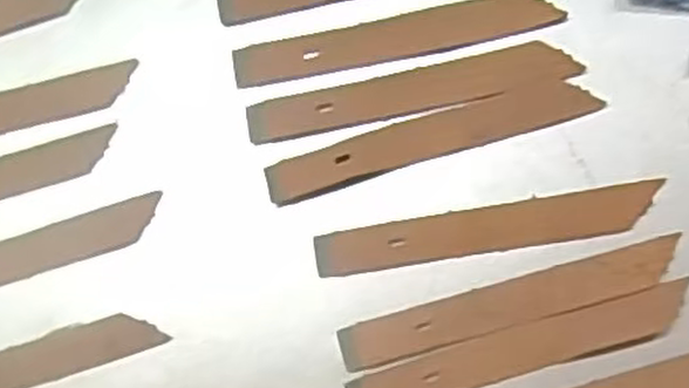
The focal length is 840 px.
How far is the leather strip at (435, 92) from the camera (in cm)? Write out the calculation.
Edge pixels: (249, 127), (571, 56)
Actual size ≈ 12.5 cm
Apparent size = √((571 - 249)² + (127 - 56)²) = 330 px
Distance from the camera = focal length × actual size / apparent size = 840 × 12.5 / 330 = 31.8 cm
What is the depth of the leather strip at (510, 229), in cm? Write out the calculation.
Edge pixels: (316, 257), (652, 203)
Actual size ≈ 12.6 cm
Apparent size = √((652 - 316)² + (257 - 203)²) = 340 px
Distance from the camera = focal length × actual size / apparent size = 840 × 12.6 / 340 = 31.1 cm
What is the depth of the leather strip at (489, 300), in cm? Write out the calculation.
Edge pixels: (342, 352), (673, 257)
Actual size ≈ 12.4 cm
Apparent size = √((673 - 342)² + (352 - 257)²) = 344 px
Distance from the camera = focal length × actual size / apparent size = 840 × 12.4 / 344 = 30.3 cm
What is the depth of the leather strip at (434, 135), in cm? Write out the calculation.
Edge pixels: (268, 186), (586, 92)
Actual size ≈ 12.4 cm
Apparent size = √((586 - 268)² + (186 - 92)²) = 332 px
Distance from the camera = focal length × actual size / apparent size = 840 × 12.4 / 332 = 31.4 cm
